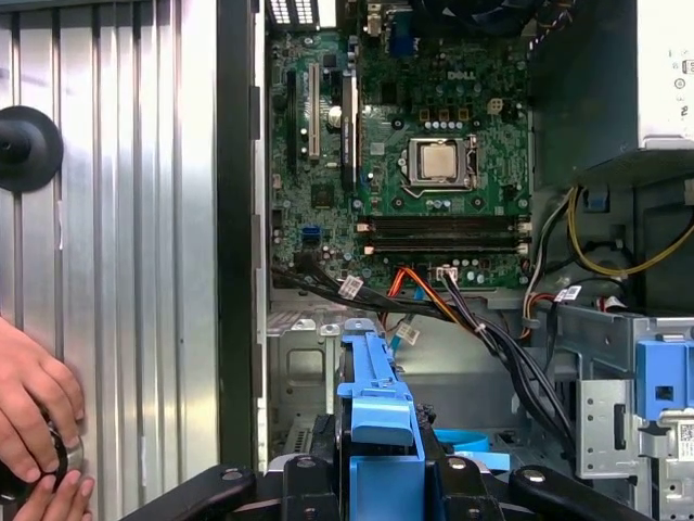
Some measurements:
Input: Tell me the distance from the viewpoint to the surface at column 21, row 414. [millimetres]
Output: 361 millimetres.
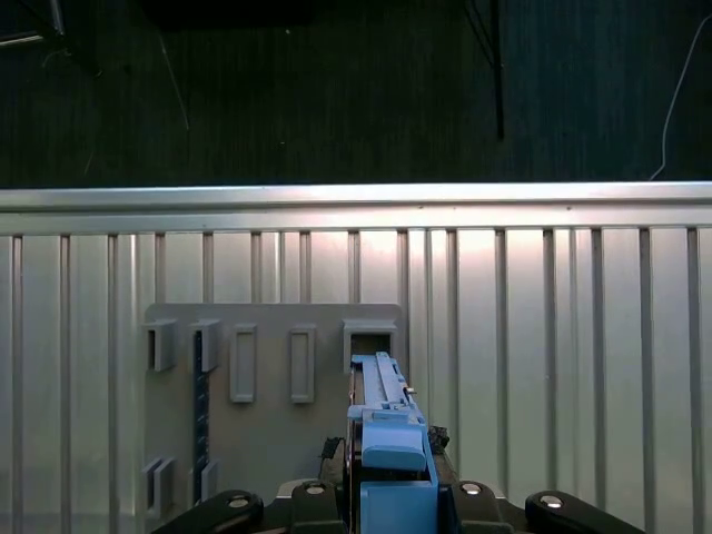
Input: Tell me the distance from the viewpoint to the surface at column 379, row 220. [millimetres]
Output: 357 millimetres.
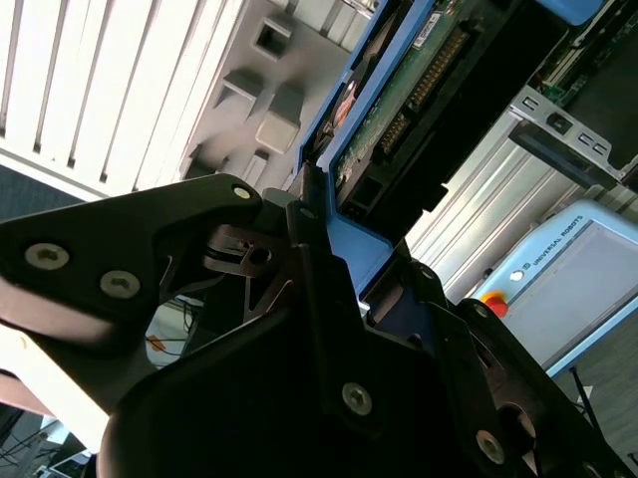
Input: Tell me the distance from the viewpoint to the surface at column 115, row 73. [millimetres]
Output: 423 millimetres.
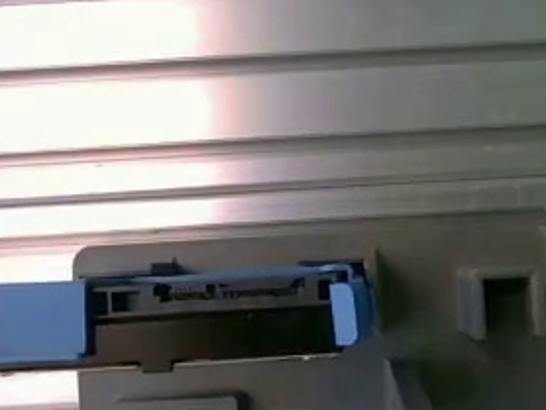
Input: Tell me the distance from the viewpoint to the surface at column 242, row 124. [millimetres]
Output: 374 millimetres.
